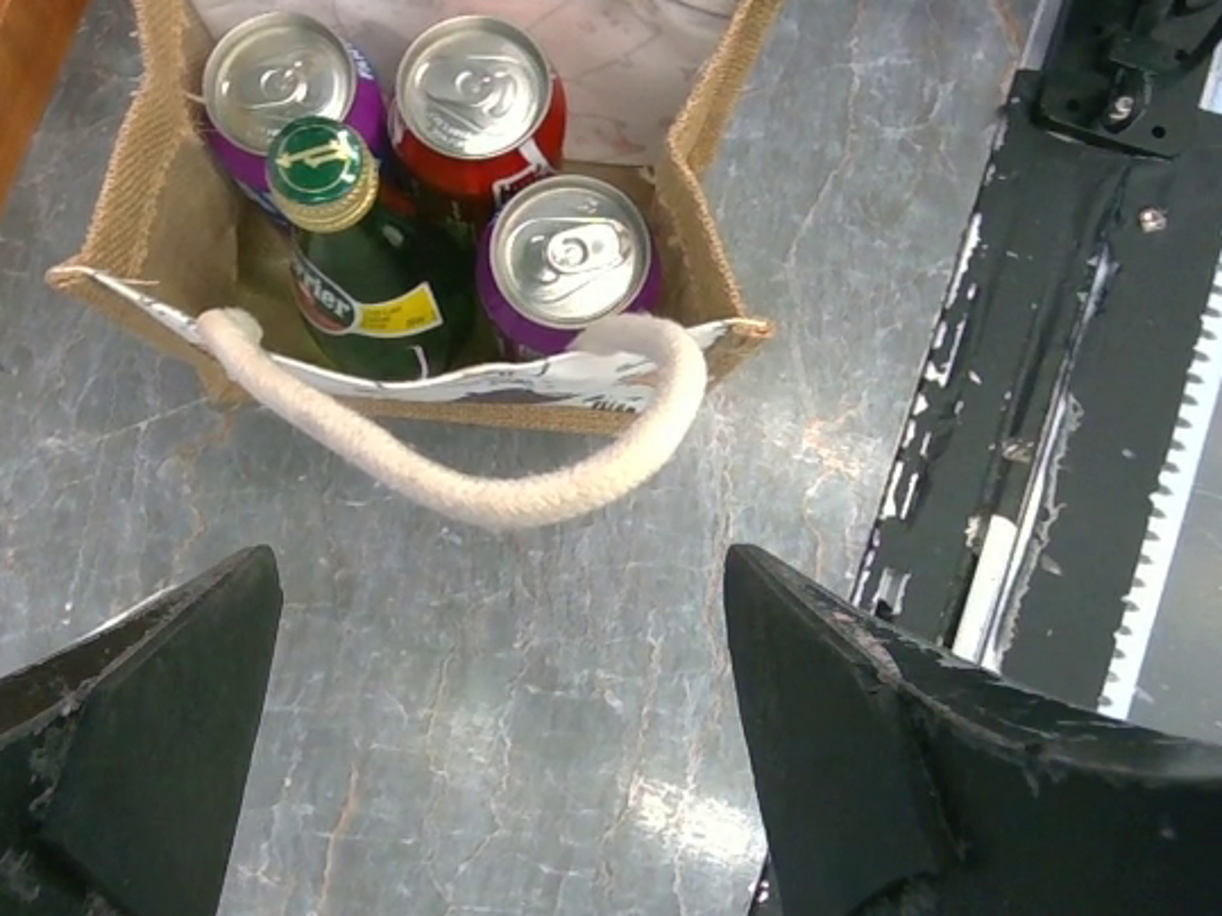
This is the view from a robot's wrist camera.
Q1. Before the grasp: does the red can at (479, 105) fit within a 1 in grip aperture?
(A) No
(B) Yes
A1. A

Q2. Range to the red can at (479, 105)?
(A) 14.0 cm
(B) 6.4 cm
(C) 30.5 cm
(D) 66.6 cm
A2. C

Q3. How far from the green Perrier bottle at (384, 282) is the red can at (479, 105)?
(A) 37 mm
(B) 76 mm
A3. B

